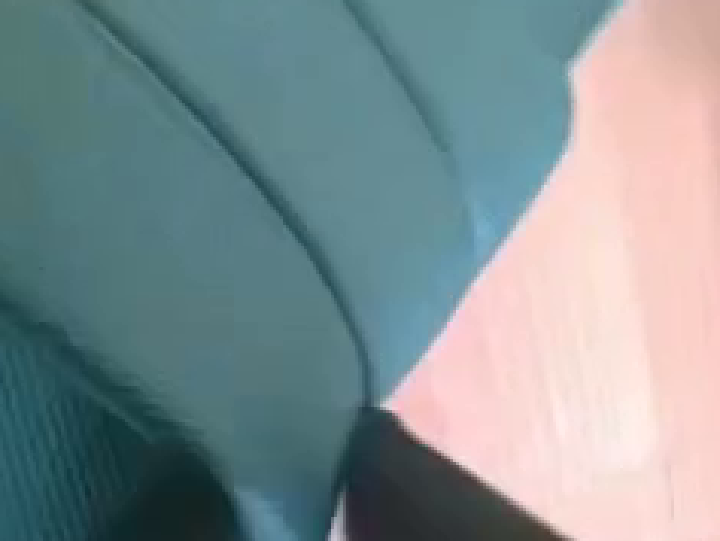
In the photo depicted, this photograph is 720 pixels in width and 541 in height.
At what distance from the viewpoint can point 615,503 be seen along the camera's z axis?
215 millimetres

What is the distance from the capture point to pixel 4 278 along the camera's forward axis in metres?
0.091

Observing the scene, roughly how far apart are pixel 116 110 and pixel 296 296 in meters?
0.027

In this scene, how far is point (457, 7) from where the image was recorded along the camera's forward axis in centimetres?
13.8

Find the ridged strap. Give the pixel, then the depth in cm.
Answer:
(123,37), 10.0 cm

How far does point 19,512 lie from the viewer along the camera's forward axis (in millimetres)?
110

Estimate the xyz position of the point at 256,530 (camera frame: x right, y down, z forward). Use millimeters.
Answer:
(-10, 25, 96)

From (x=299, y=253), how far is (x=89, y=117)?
27 millimetres

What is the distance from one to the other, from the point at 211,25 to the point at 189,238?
0.079 ft

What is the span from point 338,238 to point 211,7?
3.0cm

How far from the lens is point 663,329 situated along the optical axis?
21.5 cm

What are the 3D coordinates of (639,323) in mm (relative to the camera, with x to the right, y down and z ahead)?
(55, 11, 210)

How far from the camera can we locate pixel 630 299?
0.683 ft

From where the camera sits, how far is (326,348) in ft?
0.357

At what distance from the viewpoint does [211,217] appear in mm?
103
